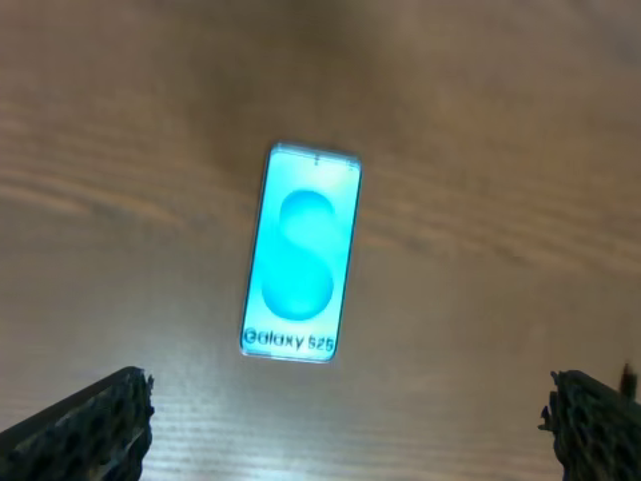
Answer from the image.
**Is point (x=71, y=91) nearer the camera than point (x=76, y=429) is? Write 1 for yes and 0 for no.**
0

**How far back from point (x=54, y=191) is point (x=407, y=392) along the optical axis, in cm?**
4.5

**How far away from the viewer does point (x=158, y=95) sit, in cm?**
30.1

